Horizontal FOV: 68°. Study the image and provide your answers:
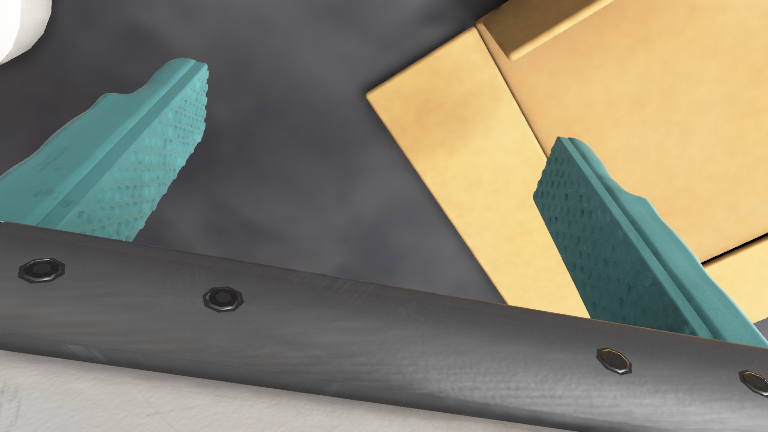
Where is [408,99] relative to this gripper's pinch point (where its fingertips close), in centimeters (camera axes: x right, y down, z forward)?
(1.1, -2.1, 4.5)

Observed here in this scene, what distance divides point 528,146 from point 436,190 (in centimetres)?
4.3

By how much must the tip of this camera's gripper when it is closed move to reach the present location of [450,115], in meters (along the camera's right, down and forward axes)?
(0.028, -0.015, 0.049)

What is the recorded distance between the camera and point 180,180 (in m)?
0.253

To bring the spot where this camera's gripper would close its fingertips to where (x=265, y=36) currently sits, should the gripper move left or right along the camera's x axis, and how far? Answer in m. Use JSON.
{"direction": "left", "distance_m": 0.045}

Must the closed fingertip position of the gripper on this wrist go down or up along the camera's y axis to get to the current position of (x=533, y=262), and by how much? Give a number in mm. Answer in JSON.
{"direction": "down", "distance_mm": 48}

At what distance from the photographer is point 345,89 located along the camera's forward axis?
23.3 cm

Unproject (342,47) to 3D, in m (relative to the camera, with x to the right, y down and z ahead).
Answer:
(-0.016, -0.066, 0.224)

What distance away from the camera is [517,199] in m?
0.253

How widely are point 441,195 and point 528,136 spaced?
45mm

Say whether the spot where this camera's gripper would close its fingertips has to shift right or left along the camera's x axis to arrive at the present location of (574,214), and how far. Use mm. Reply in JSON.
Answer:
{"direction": "right", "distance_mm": 55}

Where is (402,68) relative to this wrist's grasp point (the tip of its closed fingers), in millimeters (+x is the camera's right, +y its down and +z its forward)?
(8, -33, 45)

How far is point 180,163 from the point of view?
15.7 centimetres

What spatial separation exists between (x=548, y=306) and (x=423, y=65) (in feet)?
0.455

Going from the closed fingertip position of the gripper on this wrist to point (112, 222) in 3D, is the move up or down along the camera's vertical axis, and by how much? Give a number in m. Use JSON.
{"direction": "down", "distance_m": 0.027}

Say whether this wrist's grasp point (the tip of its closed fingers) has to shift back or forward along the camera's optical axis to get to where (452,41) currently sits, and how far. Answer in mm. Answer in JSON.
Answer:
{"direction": "forward", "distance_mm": 34}

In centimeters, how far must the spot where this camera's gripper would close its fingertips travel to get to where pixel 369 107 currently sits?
5.6

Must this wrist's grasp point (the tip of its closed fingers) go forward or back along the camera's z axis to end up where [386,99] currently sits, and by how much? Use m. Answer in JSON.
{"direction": "forward", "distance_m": 0.045}

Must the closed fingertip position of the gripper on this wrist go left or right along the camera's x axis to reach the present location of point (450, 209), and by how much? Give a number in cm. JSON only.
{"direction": "right", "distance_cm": 3.1}

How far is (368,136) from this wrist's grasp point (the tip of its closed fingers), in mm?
60
